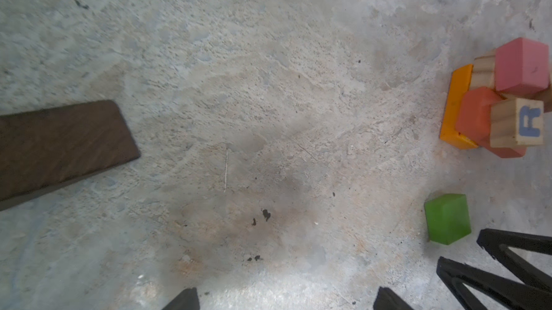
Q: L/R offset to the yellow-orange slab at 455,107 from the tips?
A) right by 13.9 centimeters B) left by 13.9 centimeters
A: A
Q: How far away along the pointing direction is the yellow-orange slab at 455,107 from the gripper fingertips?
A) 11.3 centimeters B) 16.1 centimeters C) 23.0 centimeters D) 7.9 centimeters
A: A
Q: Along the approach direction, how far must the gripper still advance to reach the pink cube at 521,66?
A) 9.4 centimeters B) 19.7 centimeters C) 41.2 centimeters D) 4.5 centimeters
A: A
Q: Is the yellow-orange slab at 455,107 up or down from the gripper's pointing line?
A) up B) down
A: A
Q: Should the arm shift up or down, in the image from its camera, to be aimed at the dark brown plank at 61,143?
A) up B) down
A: A
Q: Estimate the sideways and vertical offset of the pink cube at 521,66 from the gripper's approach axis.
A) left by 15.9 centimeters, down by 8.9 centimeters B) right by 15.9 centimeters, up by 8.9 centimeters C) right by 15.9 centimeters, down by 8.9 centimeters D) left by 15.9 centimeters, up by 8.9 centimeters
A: B
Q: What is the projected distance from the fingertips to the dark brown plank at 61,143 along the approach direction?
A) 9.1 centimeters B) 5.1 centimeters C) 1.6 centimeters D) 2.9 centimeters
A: D
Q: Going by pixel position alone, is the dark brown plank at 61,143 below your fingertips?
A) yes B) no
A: B
